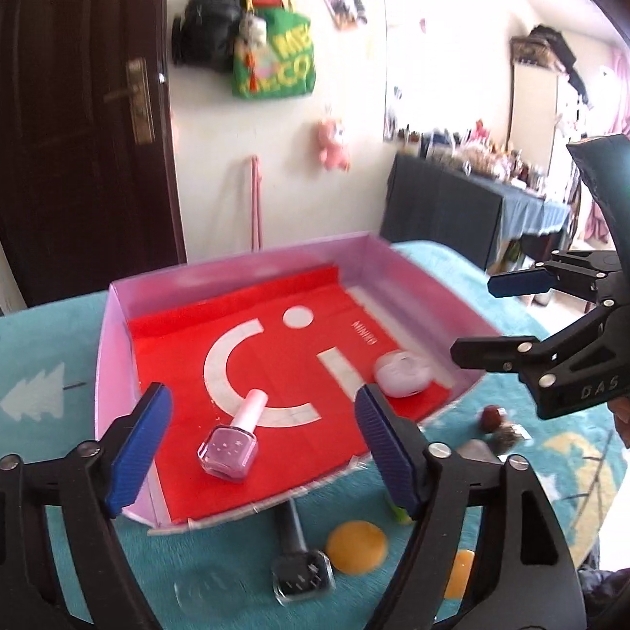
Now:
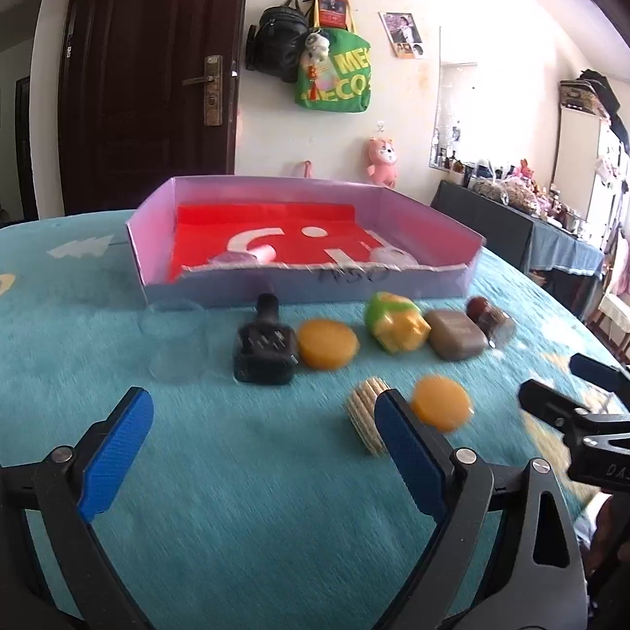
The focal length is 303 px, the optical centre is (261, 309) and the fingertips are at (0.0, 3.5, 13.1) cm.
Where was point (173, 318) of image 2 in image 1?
[184, 543]
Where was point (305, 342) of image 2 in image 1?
[337, 562]
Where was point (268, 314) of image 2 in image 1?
[290, 541]
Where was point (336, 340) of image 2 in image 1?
[366, 554]
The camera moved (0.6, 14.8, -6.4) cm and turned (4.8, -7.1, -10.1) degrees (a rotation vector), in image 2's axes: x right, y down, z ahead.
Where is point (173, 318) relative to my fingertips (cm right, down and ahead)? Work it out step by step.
In image 1: (184, 543)
Lens distortion: too large to triangulate
Estimated depth: about 21.4 cm
Right of the camera: about -6.4 cm
Down from the camera: about 0.7 cm
Offset = (right, down, depth) - fingertips = (-6.4, 0.7, 21.4) - (0.0, 3.5, 13.1) = (-6.4, -2.8, 8.3) cm
Would closing now pinch that exact spot? no
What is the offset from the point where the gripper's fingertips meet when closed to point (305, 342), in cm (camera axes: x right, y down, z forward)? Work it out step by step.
In image 1: (337, 562)
Lens distortion: too large to triangulate
Estimated depth: about 17.5 cm
Right of the camera = (x - centre x) * depth / focal length = (305 - 261) * 17.5 / 303 = 2.5 cm
Down from the camera = (y - centre y) * depth / focal length = (342 - 309) * 17.5 / 303 = 1.9 cm
Offset = (right, down, depth) - fingertips = (2.5, 1.9, 17.5) - (0.0, 3.5, 13.1) = (2.5, -1.6, 4.4) cm
Would closing now pinch that exact spot? no
